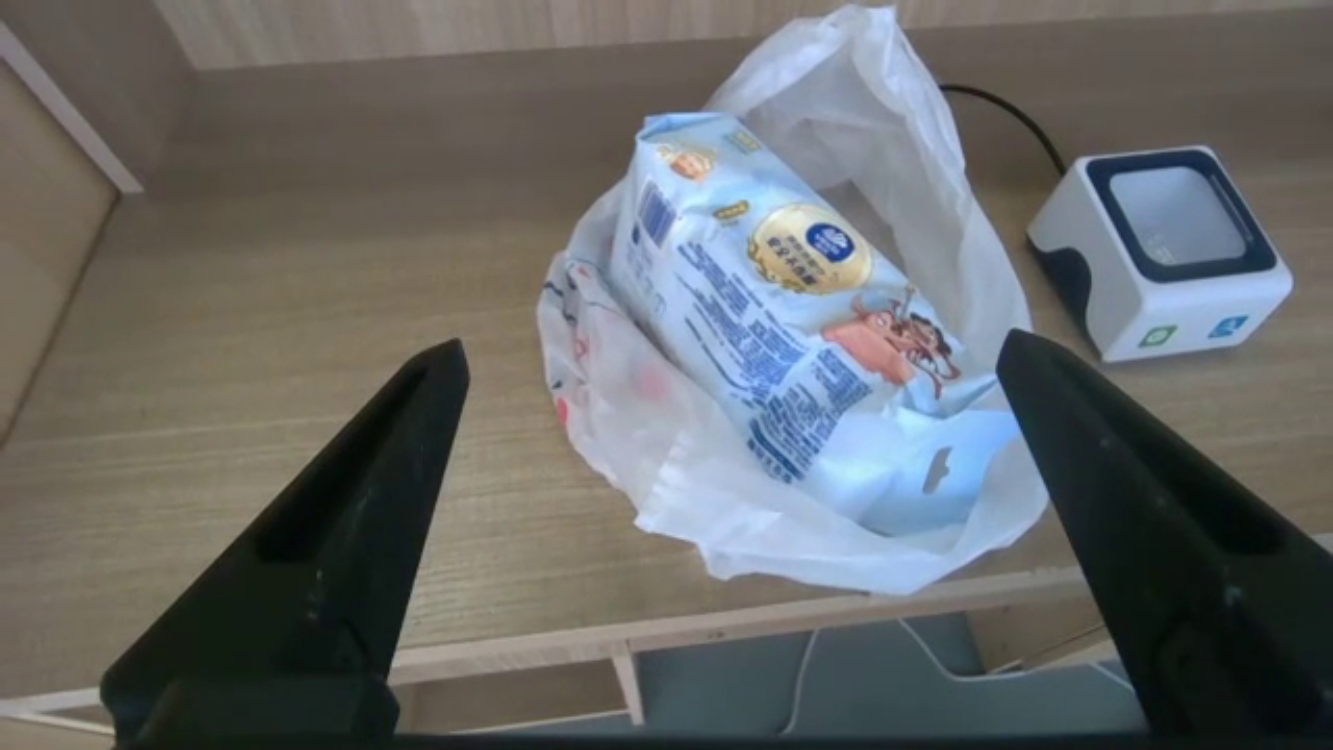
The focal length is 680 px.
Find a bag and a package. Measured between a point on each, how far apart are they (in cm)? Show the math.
Bag: at (830, 92), depth ~ 41.7 cm
Package: at (780, 398), depth ~ 29.1 cm
Gap across the image ~ 19.5 cm
Depth gap = 41.7 - 29.1 = 12.6 cm
Straight-line distance = sqrt(gap across the image**2 + depth gap**2) = sqrt(19.5**2 + 12.6**2) = 23.2 cm
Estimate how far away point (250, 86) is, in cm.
50.4
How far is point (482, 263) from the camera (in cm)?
42.3
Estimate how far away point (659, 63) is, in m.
0.54
